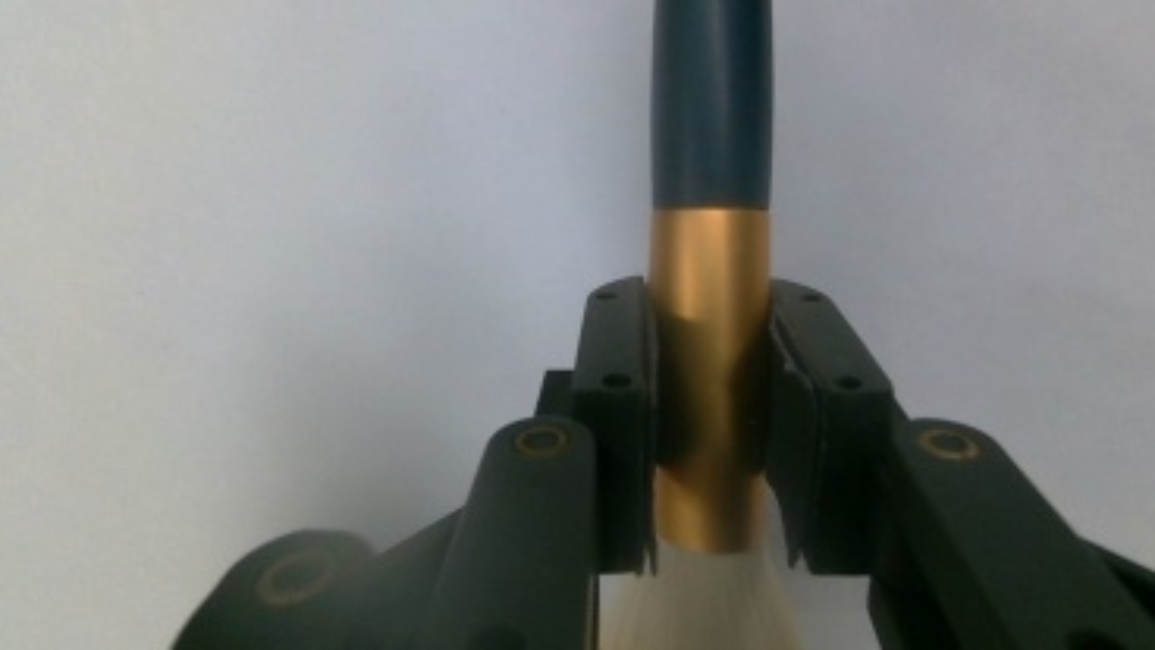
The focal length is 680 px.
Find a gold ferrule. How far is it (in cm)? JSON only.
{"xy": [710, 240], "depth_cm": 7.6}
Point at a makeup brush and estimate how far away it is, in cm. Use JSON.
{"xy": [701, 617], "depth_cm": 8.5}
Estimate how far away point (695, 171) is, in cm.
7.6
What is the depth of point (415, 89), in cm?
15.7
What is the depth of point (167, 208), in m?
0.163
